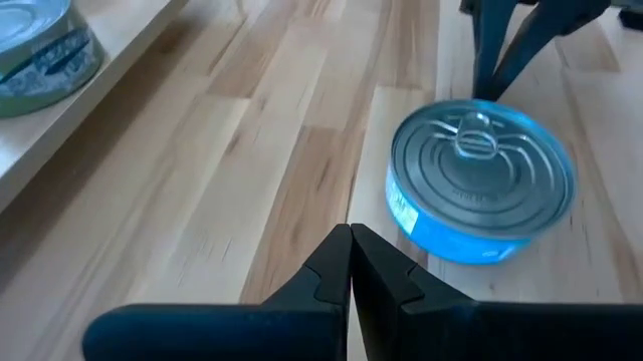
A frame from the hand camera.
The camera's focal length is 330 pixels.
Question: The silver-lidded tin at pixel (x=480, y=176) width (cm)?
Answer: 8.2

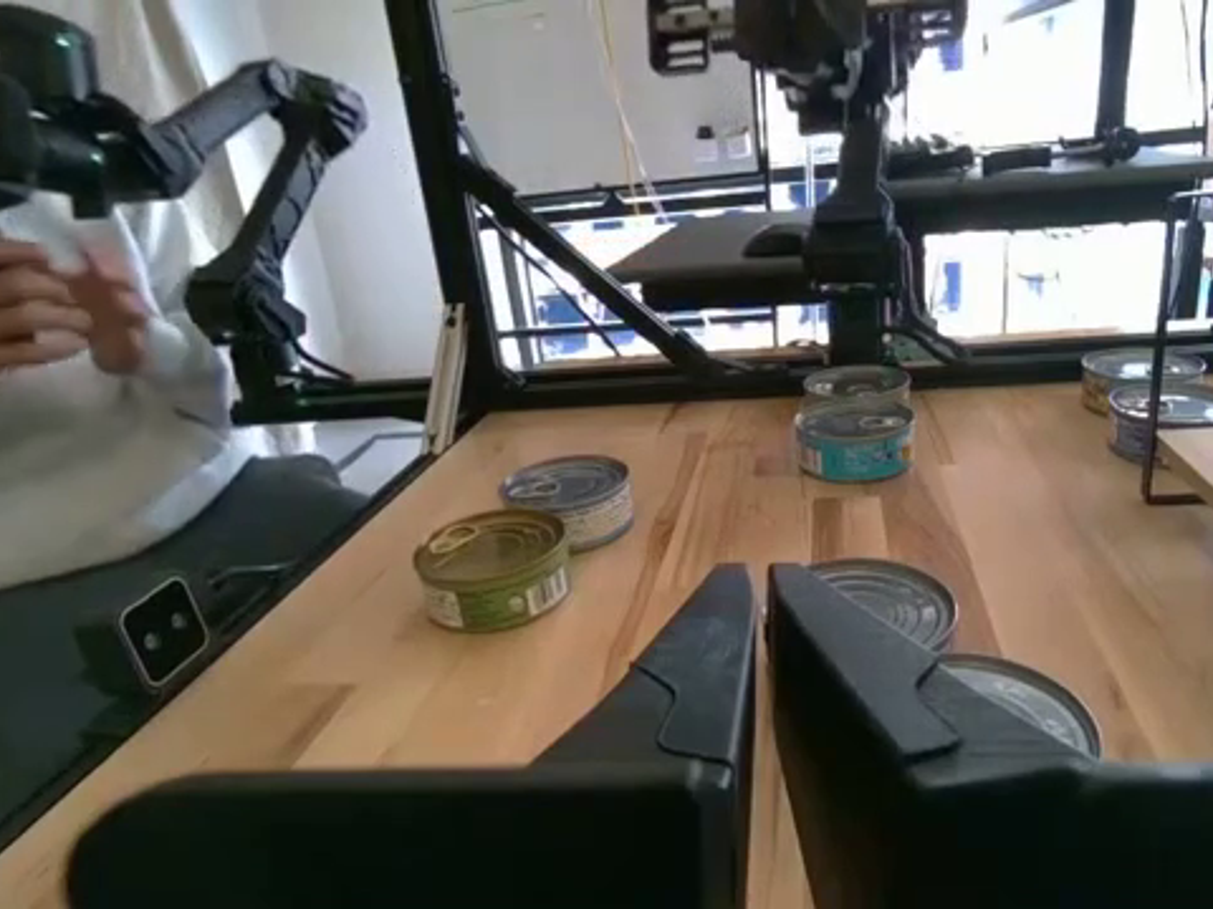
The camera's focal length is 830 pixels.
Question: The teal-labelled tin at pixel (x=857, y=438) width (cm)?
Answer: 7.6

